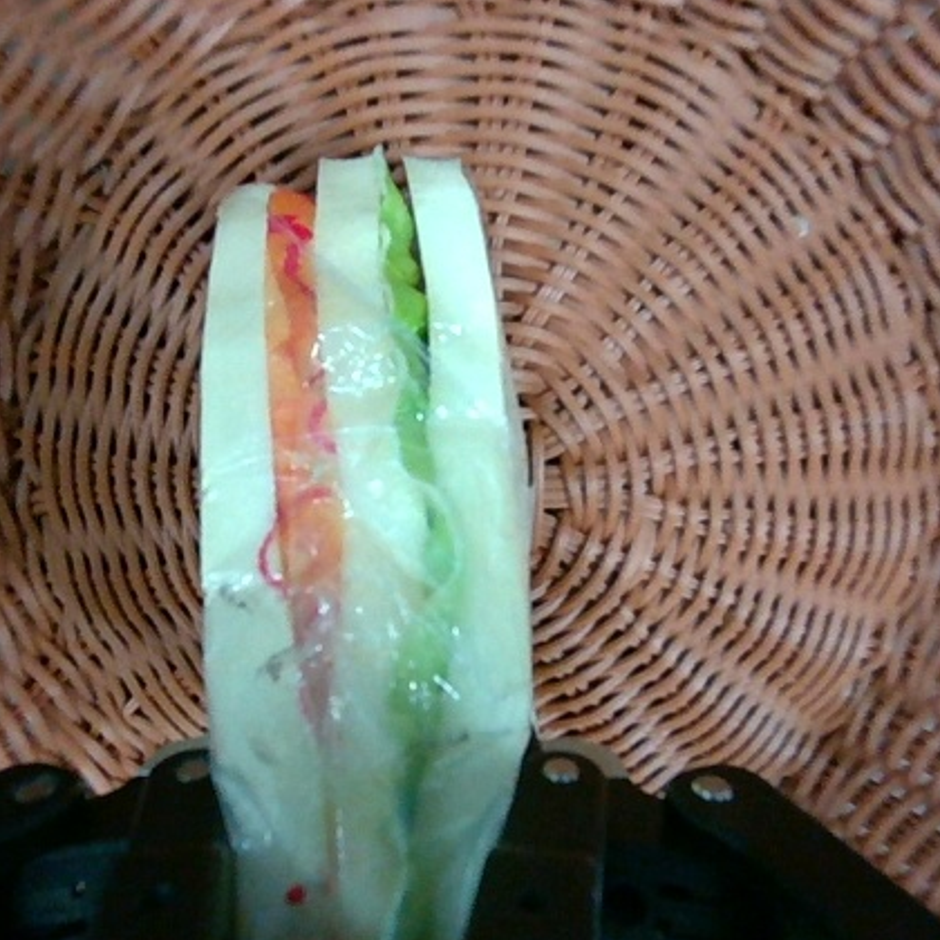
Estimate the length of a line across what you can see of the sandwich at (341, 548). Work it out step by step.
Physical span ≈ 4.5 cm
Edges: (200, 548), (529, 548)
Span in the image = 529 - 200 = 329 px
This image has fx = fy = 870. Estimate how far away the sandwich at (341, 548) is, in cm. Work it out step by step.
Depth = focal length · physical span / span in the image = 870 · 4.5 / 329 = 11.9 cm
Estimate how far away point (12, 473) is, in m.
0.206
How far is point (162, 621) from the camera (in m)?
0.208
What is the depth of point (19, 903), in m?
0.103
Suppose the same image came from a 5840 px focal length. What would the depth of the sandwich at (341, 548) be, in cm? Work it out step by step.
Depth = focal length · physical span / span in the image = 5840 · 4.5 / 329 = 79.9 cm
